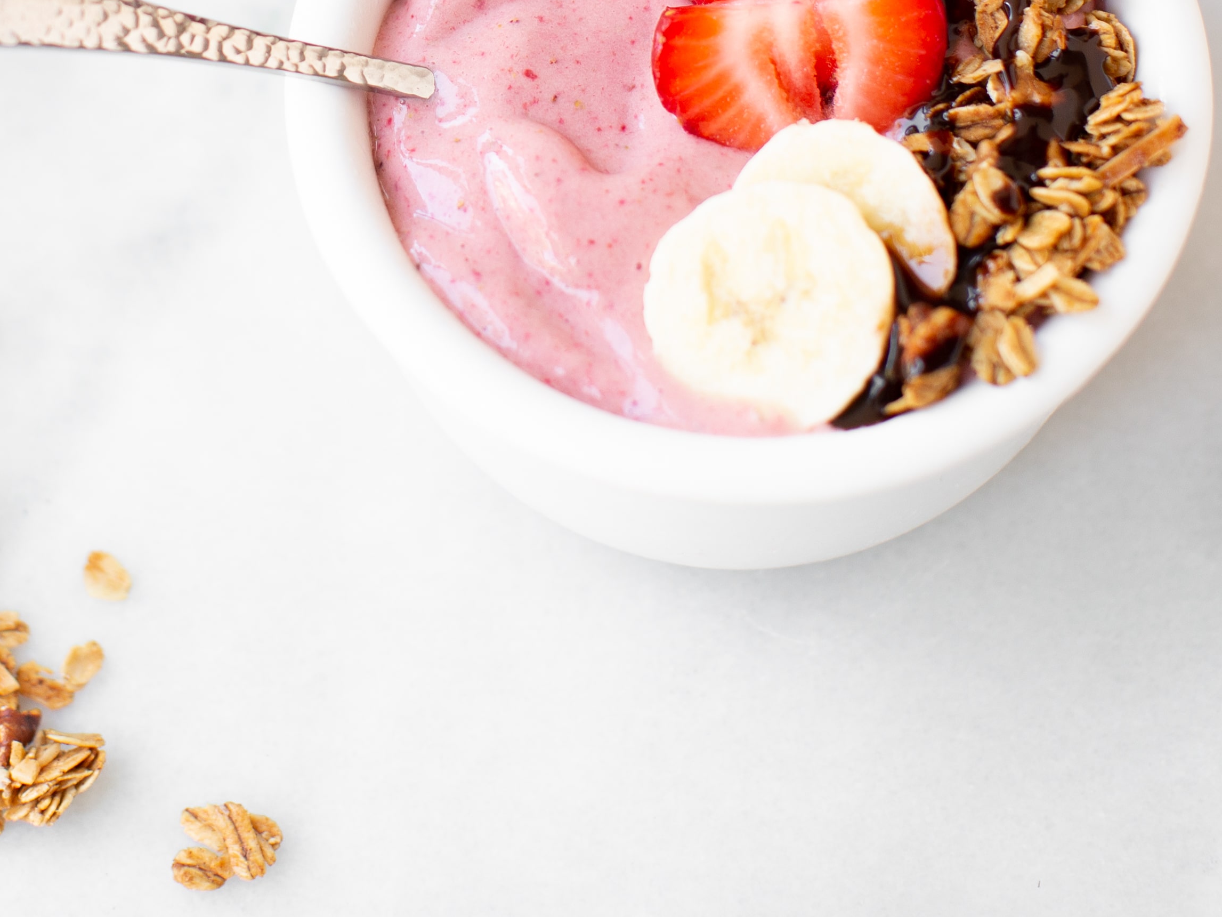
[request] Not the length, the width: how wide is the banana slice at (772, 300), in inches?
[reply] roughly 1.2in
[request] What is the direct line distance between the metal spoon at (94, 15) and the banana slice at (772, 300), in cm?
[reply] Close to 10.2cm.
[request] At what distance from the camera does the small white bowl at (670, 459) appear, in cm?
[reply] About 44.5cm from the camera.
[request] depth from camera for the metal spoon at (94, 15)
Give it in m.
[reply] Looks like 0.483m.
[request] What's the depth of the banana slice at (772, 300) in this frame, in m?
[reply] The depth is 0.448m.
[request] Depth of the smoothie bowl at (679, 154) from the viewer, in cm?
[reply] The camera is 46.5cm from the smoothie bowl at (679, 154).
